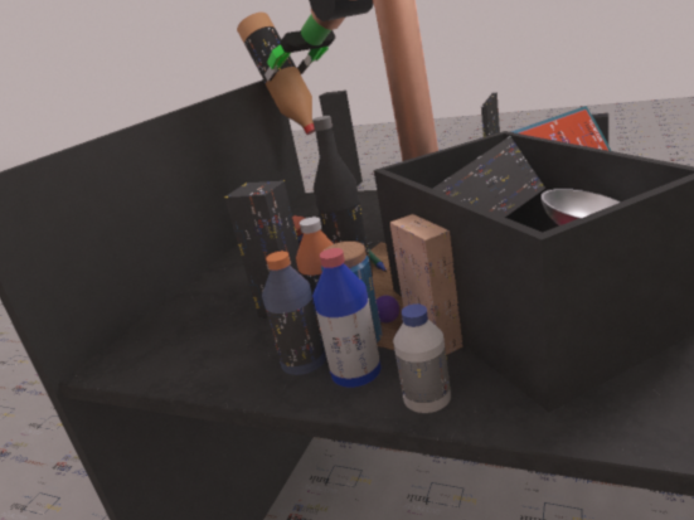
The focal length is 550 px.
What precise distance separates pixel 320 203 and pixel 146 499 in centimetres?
64.9

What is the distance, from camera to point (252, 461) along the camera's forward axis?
1.375m

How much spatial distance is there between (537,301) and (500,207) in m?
0.265

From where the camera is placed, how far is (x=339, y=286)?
0.691 m

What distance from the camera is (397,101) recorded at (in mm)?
1002

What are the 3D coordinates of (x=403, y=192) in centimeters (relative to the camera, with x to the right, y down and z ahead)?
(8.3, -9.9, 79.1)

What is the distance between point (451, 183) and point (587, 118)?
1.897ft

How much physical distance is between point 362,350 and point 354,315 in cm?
5.4

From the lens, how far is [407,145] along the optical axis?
1.029 meters

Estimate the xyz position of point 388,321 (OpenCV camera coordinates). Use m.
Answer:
(0.065, 0.095, 0.854)

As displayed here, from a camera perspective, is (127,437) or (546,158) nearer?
(546,158)

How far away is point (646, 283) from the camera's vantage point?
2.067ft

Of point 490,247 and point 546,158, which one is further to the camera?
point 546,158

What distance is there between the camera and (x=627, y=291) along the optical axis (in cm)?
62.0

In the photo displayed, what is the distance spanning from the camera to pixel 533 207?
92.1cm

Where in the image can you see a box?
(262,231)

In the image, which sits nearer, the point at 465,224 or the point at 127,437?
the point at 465,224

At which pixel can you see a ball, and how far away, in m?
(387,309), 0.843 m

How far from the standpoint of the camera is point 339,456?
1.568 metres

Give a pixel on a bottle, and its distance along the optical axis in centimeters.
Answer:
(285, 77), 131.6 centimeters
